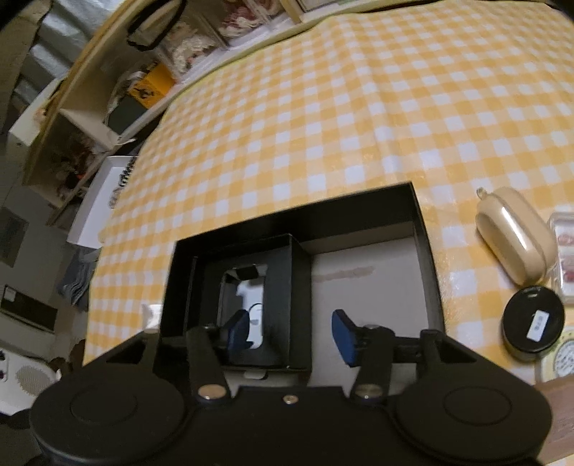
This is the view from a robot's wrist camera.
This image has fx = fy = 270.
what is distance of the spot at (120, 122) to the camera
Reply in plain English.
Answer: 0.657m.
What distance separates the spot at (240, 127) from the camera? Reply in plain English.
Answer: I'd say 0.349m.
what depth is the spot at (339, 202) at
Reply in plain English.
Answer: Roughly 0.170m.
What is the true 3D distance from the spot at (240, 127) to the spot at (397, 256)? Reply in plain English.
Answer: The distance is about 0.285m.
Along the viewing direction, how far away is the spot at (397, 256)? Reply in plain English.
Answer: 0.185m.
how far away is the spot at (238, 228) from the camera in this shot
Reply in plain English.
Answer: Looks like 0.201m.
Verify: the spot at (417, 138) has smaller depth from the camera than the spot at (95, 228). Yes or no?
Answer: Yes.
